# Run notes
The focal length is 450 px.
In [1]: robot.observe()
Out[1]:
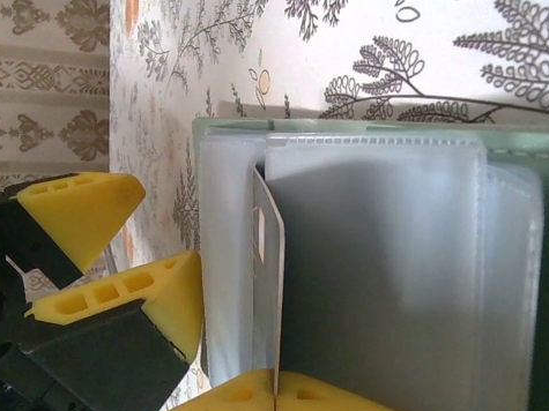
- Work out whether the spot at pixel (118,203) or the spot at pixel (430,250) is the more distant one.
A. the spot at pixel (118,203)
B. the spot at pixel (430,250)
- A. the spot at pixel (118,203)
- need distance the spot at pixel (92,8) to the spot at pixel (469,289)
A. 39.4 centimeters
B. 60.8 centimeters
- B. 60.8 centimeters
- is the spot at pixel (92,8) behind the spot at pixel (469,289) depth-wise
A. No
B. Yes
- B. Yes
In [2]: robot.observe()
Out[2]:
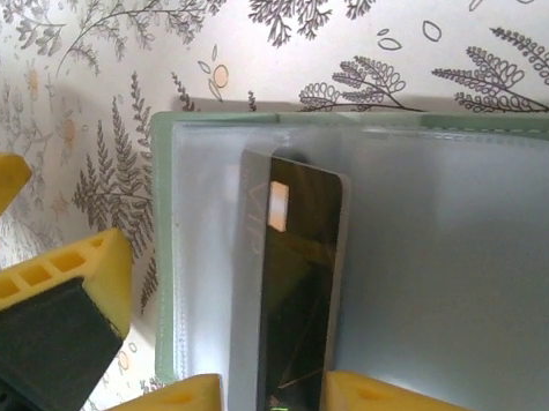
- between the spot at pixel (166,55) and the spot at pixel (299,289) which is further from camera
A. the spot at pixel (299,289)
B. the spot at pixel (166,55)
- B. the spot at pixel (166,55)
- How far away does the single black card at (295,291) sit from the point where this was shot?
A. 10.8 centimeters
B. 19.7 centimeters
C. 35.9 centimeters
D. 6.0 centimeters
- A. 10.8 centimeters
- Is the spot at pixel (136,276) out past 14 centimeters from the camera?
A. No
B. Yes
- B. Yes
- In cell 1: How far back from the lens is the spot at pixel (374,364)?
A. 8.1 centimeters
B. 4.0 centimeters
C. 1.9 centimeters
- A. 8.1 centimeters
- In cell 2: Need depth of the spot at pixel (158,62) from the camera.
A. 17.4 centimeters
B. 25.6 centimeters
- A. 17.4 centimeters
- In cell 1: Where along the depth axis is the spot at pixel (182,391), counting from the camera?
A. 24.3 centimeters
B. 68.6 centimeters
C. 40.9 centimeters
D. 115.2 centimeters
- A. 24.3 centimeters
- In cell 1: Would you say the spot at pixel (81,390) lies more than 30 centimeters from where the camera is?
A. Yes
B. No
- B. No
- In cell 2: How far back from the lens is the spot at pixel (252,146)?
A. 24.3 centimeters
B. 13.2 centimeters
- B. 13.2 centimeters
